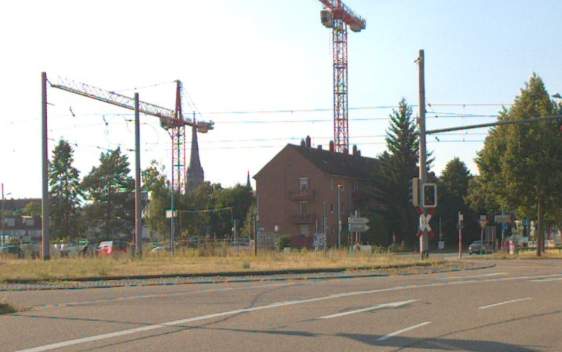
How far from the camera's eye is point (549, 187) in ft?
250

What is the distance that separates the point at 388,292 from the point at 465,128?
22.7 meters

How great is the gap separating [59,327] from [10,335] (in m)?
1.31

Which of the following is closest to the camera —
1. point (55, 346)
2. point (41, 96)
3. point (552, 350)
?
point (552, 350)

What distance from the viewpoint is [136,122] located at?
61919 mm

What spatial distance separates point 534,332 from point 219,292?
11289mm

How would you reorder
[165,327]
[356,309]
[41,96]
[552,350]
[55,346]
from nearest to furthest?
[552,350] < [55,346] < [165,327] < [356,309] < [41,96]

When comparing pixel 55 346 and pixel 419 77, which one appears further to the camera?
pixel 419 77

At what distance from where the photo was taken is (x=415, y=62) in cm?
4892

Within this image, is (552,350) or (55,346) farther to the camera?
(55,346)

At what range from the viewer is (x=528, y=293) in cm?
2539

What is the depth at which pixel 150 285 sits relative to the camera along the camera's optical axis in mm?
29902

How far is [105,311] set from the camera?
2166 cm

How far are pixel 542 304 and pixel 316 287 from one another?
7.89 meters

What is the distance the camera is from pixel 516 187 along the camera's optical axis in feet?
254

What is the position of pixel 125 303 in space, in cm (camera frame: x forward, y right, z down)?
(2367, -325, 254)

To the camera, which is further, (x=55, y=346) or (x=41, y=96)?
(x=41, y=96)

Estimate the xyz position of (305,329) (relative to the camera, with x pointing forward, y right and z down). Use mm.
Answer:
(17945, 385, 2326)

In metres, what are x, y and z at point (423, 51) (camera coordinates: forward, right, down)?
(48.65, 6.12, -5.10)

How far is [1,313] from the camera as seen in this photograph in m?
20.9

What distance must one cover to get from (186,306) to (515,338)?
28.0ft

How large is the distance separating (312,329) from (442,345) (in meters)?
3.16

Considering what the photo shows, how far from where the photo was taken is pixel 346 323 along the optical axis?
1868cm
